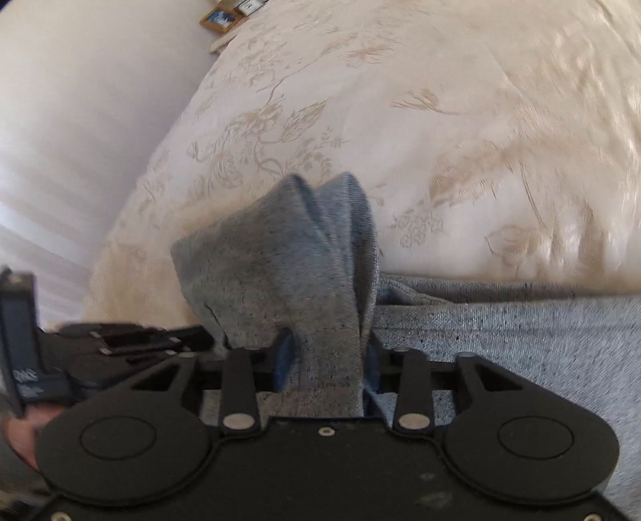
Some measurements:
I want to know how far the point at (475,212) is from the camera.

The point at (475,212) sits about 6.6 in away.

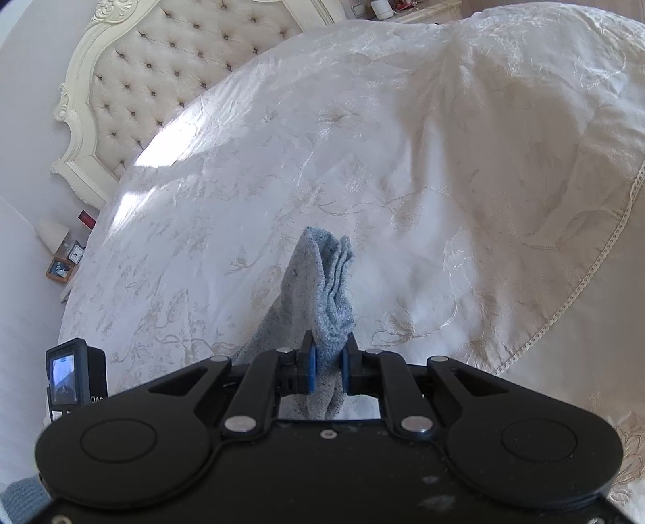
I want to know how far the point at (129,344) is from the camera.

The point at (129,344) sits about 18.1 in away.

